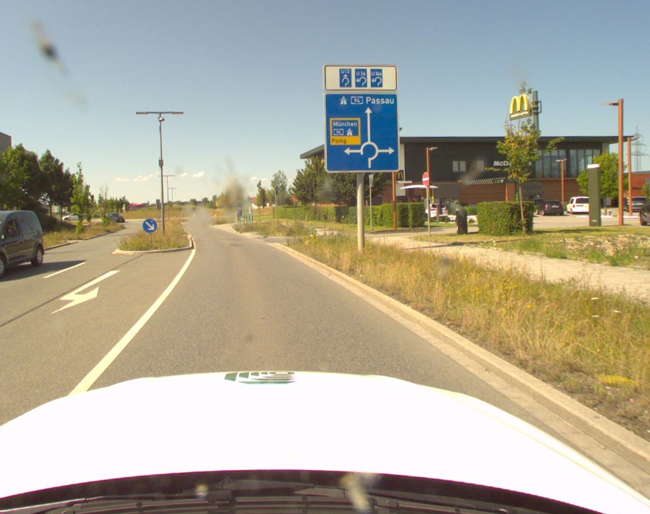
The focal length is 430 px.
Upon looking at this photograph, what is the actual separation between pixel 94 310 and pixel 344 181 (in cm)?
2938

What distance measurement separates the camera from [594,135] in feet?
198

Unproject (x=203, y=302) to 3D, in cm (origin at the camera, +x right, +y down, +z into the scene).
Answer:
(-209, 78, 721)

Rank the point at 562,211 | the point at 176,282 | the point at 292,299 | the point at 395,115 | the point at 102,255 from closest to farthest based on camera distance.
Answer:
the point at 292,299
the point at 176,282
the point at 395,115
the point at 102,255
the point at 562,211

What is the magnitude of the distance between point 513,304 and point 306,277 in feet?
16.4

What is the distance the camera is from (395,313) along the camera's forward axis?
6698 mm

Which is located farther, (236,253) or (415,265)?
(236,253)

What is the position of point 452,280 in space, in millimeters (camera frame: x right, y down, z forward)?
(2169, 365, 8146)

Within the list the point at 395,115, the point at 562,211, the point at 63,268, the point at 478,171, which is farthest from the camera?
the point at 478,171

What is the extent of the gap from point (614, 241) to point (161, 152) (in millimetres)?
19972

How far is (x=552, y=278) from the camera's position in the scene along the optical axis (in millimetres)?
9041

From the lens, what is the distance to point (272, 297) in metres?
7.81

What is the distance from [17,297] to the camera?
7482 millimetres

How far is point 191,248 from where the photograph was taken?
17.4 metres

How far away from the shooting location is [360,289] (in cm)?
861

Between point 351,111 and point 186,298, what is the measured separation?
29.8 feet

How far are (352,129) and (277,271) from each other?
19.3 feet

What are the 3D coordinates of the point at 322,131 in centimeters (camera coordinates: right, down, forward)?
(-13, -404, 1385)

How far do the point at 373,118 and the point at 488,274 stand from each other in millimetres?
7724

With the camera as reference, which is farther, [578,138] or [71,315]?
[578,138]

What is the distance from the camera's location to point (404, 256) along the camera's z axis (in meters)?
11.7

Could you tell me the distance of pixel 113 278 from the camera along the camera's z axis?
9659 mm

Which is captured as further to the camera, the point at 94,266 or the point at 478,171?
the point at 478,171
